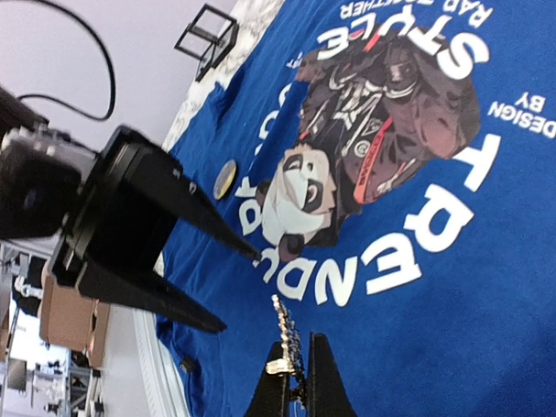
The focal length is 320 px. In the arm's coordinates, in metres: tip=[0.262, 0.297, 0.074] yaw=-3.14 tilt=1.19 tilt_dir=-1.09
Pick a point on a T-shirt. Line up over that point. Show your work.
T-shirt: at (399, 123)
Going straight down, the gripper lands at: (389, 349)
Error right in the picture ≈ 0.028 m
Error up in the picture ≈ 0.116 m
Picture right, in the arm's axes = (cos(yaw), sin(yaw)) = (cos(-3.14), sin(-3.14)) = (-1.000, -0.002)
Picture up, in the arm's axes = (-sin(yaw), cos(yaw)) = (0.002, -1.000)
Move = error right * picture right + error up * picture up = 0.028 * (-1.000, -0.002) + 0.116 * (0.002, -1.000) = (-0.028, -0.116) m
Target = tip + move = (0.262, 0.297) + (-0.028, -0.116) = (0.234, 0.181) m
Distance to move = sqrt((-0.028)^2 + (-0.116)^2) = 0.119 m
Lined up before moving (within 0.02 m)? 0.119 >= 0.02, so no
